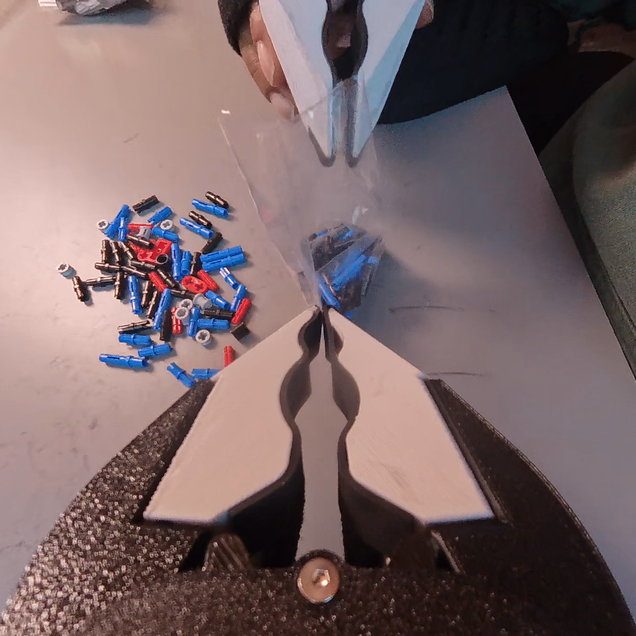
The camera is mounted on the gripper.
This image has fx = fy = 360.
Work out how far the pins at (341, 265) is from the camera's viewpoint. (Unit: centimeters) 16.0
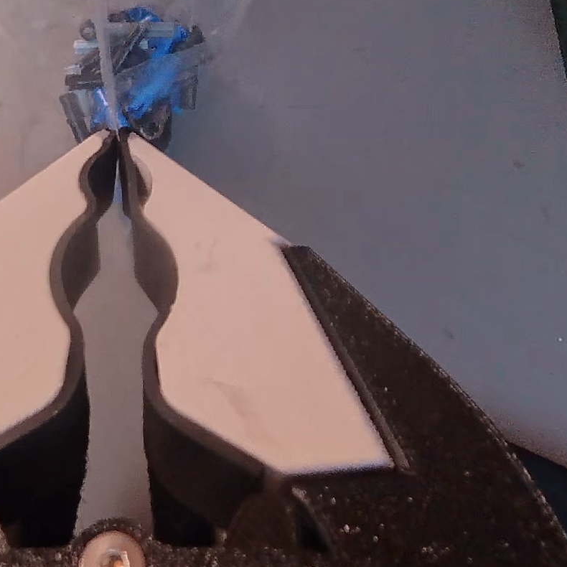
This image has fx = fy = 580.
Work out how far the spot at (524, 82) is from the camera's viewpoint. (Unit: centimeters) 22.7
